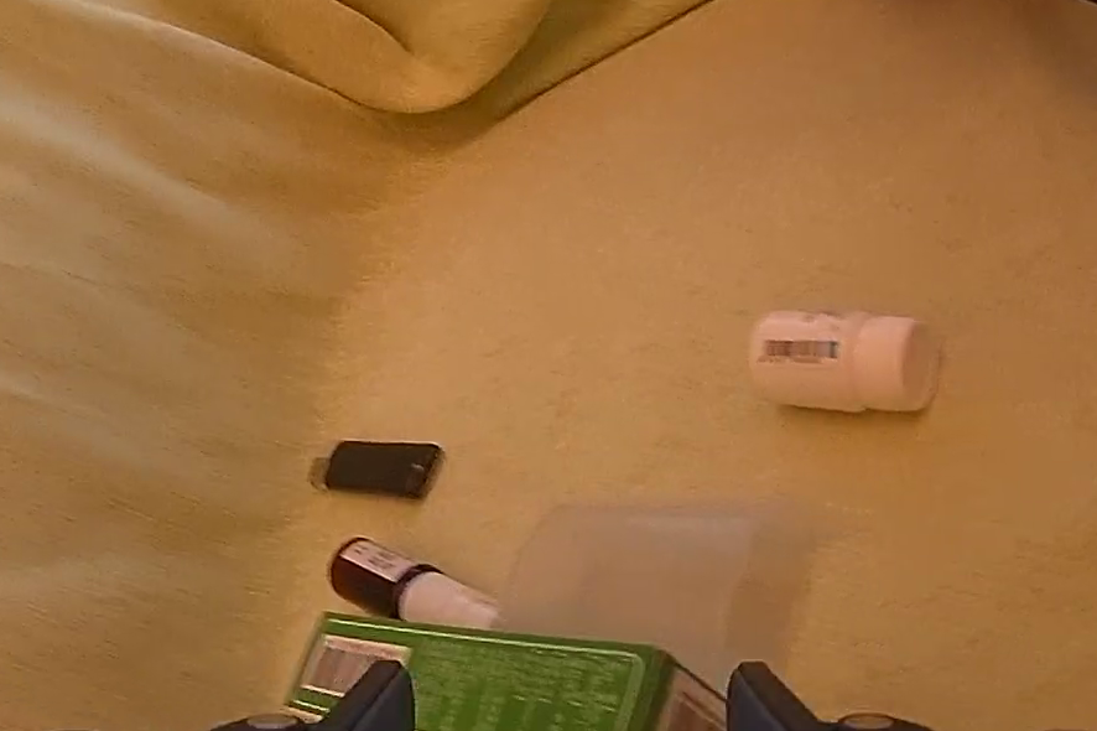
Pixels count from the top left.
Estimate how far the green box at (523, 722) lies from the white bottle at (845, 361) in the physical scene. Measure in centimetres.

12.1

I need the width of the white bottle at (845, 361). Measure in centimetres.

2.6

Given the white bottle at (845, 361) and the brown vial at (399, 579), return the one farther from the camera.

brown vial

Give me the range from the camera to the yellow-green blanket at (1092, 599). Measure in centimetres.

17.5

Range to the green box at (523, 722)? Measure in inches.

7.1

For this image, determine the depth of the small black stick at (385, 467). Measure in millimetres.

356

